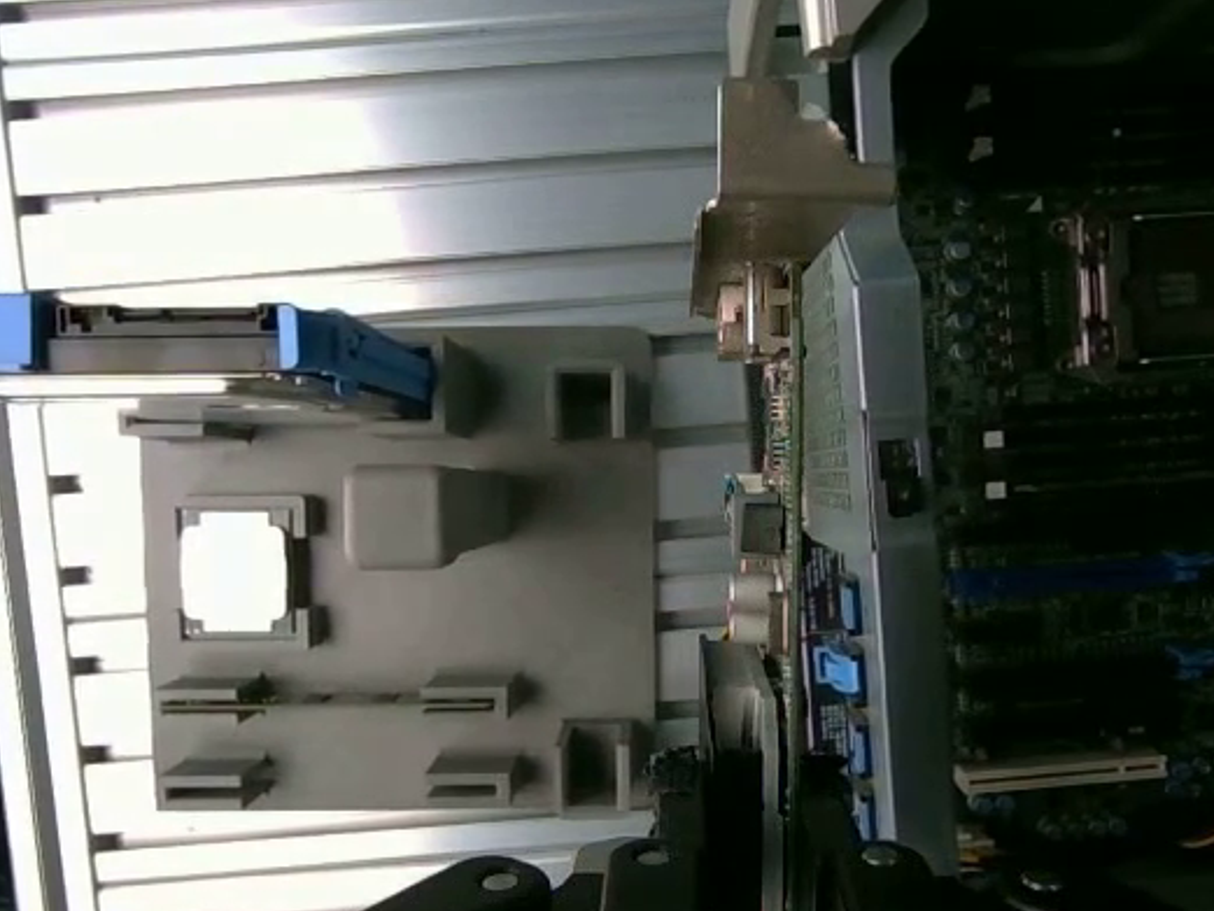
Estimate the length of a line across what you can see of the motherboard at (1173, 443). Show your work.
Real size: about 31.8 cm
Edge pixels: (1173, 73), (1173, 839)
Size in pixels = 839 - 73 = 766 px
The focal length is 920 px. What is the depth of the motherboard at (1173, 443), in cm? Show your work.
Distance from the camera = focal length * real size / size in pixels = 920 * 31.8 / 766 = 38.2 cm
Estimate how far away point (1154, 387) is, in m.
0.378
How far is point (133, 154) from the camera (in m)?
0.391
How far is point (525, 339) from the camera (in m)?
0.390
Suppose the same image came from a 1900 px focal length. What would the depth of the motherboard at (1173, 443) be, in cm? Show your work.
Distance from the camera = focal length * real size / size in pixels = 1900 * 31.8 / 766 = 78.9 cm
